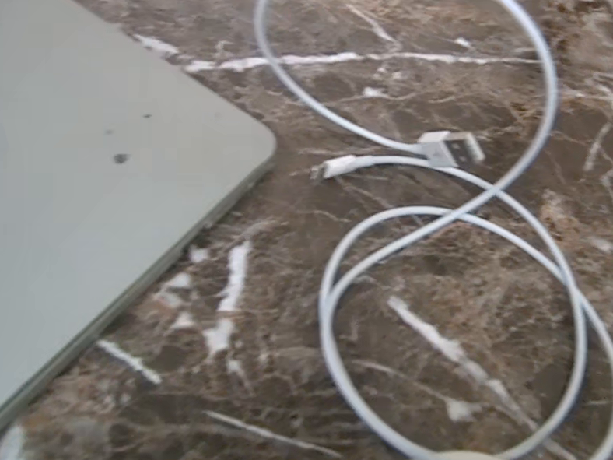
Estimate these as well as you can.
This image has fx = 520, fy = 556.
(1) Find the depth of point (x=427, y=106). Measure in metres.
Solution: 0.243 m
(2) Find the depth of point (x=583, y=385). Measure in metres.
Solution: 0.171 m
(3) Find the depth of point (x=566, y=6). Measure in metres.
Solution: 0.310 m
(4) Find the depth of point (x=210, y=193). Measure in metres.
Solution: 0.185 m
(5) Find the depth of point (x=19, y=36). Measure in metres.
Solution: 0.217 m
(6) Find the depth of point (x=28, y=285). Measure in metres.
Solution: 0.163 m
